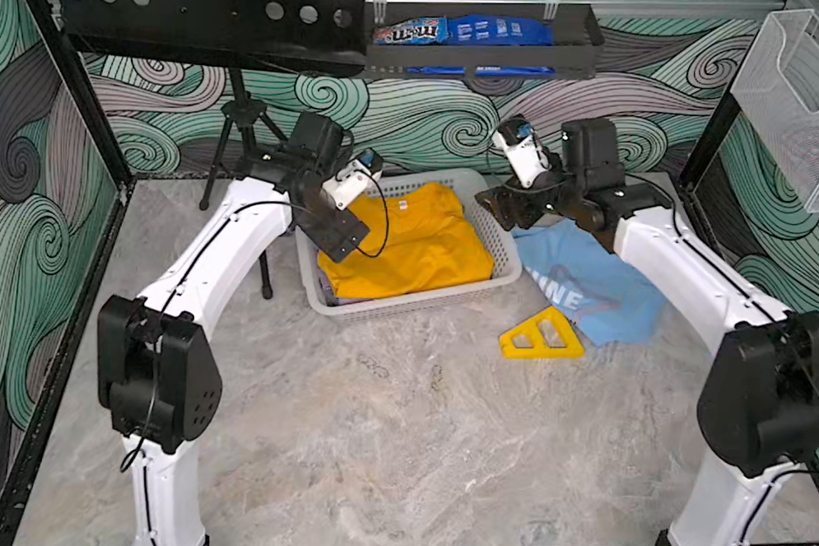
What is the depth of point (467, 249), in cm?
101.9
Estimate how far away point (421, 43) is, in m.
0.929
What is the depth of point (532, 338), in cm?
98.8
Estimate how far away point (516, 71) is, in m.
0.911
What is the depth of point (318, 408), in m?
0.915
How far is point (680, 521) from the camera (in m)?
0.646
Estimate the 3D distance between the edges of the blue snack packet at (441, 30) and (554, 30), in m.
0.186
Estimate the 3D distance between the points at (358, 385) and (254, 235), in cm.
43.9
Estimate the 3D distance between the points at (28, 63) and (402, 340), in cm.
75.4
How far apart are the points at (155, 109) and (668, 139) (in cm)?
102.7
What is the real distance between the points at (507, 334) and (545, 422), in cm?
15.2
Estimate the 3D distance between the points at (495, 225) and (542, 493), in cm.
42.7
